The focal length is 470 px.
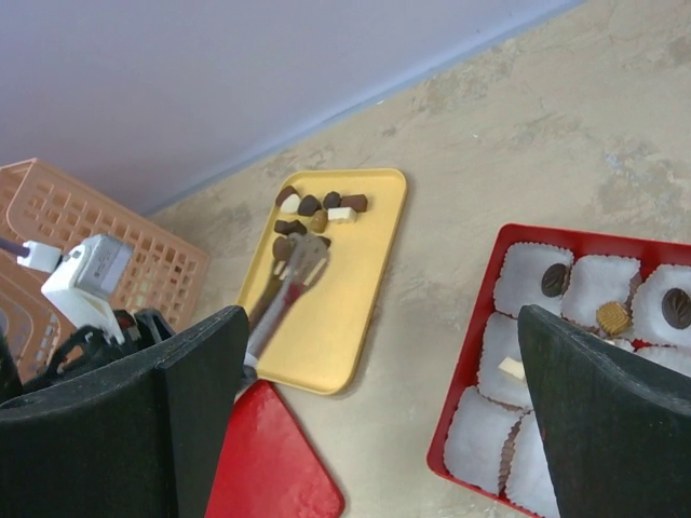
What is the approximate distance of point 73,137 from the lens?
2.625 feet

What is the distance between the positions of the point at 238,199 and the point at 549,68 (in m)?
0.51

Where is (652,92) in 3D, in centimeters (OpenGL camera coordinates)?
(34.4, 18.7, -49.5)

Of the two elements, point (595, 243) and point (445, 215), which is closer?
point (595, 243)

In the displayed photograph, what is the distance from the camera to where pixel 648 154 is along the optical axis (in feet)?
1.54

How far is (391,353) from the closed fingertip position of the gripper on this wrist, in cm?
39.8

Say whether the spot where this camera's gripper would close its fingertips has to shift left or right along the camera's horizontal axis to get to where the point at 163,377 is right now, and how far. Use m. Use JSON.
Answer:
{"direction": "left", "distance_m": 0.048}

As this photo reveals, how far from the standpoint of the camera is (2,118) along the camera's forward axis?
761 millimetres

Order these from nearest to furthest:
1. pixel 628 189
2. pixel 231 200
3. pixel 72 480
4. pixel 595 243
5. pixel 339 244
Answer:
pixel 72 480, pixel 595 243, pixel 628 189, pixel 339 244, pixel 231 200

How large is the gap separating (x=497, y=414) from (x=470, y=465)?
0.05 m

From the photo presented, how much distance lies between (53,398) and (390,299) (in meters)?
0.49

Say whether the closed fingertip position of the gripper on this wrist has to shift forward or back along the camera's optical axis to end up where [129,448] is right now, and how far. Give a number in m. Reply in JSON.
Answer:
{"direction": "back", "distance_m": 0.064}

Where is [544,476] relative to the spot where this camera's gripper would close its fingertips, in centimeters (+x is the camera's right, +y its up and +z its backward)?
(16.1, -17.2, -23.9)

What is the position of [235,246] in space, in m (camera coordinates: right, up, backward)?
(-0.170, 0.019, -0.753)

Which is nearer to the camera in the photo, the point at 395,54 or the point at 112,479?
the point at 112,479

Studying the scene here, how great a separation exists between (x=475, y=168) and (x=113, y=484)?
0.56m

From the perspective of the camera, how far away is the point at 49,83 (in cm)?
71.4

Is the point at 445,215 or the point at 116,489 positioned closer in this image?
the point at 116,489

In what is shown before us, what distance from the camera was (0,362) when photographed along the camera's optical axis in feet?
0.91

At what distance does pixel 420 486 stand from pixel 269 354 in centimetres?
26.2

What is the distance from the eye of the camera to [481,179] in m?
0.57

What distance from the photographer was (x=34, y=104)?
0.74 metres

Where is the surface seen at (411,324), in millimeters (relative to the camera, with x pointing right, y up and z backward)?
(77, -75, -536)

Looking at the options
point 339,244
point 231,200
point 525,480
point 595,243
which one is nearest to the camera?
point 525,480

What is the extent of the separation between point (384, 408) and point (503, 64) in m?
0.48

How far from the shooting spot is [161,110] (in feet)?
2.50

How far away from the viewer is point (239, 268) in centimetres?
72.8
